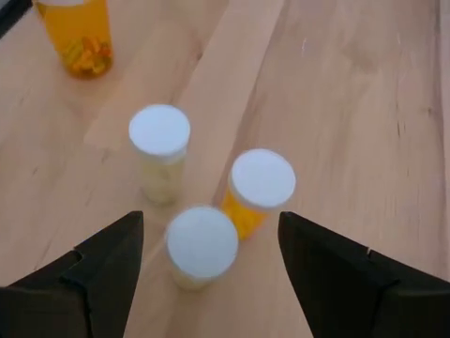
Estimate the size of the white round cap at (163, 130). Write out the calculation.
Real size ≈ 2.6 cm
Edges: (129, 125), (188, 135)
Size in pixels = √((188 - 129)² + (135 - 125)²) = 60 px
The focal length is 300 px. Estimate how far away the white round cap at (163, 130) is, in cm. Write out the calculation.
Depth = focal length · real size / size in pixels = 300 · 2.6 / 60 = 13.0 cm
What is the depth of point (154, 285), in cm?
15.9
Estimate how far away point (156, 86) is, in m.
0.22
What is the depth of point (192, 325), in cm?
15.2
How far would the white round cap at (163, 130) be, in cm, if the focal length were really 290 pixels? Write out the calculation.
Depth = focal length · real size / size in pixels = 290 · 2.6 / 60 = 12.6 cm
